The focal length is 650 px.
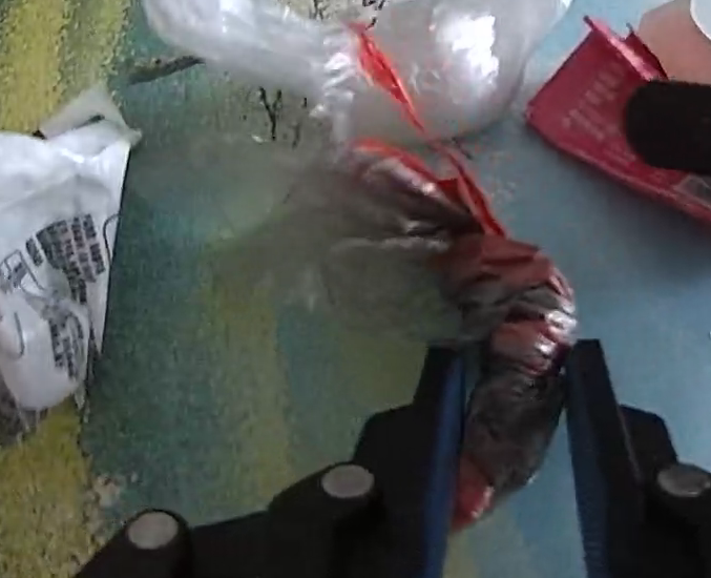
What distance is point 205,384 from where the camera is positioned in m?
0.135

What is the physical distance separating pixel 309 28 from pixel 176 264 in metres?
0.060

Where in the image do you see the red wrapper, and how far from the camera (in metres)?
(515, 322), 0.121 metres

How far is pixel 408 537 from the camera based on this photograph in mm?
77

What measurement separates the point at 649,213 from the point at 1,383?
147mm

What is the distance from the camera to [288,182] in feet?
0.507

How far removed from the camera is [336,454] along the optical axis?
129 mm

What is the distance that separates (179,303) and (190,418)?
1.03 inches

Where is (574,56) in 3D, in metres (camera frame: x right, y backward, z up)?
(0.052, -0.141, 0.056)

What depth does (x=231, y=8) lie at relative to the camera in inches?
4.81

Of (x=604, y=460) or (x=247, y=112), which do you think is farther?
(x=247, y=112)

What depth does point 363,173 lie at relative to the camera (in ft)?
0.445

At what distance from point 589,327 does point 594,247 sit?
0.021 m

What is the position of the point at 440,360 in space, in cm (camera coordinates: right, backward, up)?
(1.5, -11.3, -1.3)

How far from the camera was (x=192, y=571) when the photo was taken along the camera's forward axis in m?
0.077

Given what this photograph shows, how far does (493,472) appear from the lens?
4.55 inches

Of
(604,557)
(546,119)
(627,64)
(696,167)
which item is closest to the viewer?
(604,557)

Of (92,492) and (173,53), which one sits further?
(173,53)
